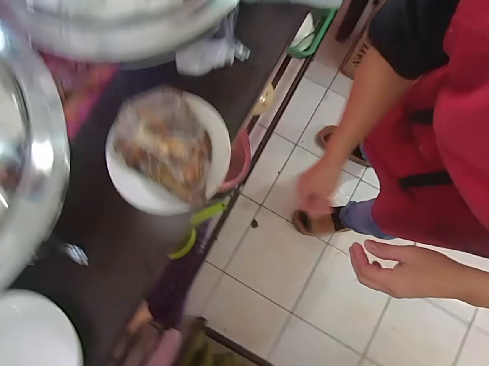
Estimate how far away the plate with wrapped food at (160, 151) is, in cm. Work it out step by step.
Opposite edges: (168, 86), (168, 215)
Physical span ≈ 15.1 cm
Apparent span = 215 − 86 = 129 px
Focal length ≈ 290 px
Depth = focal length × physical span ÷ apparent span = 290 × 15.1 ÷ 129 = 33.9 cm
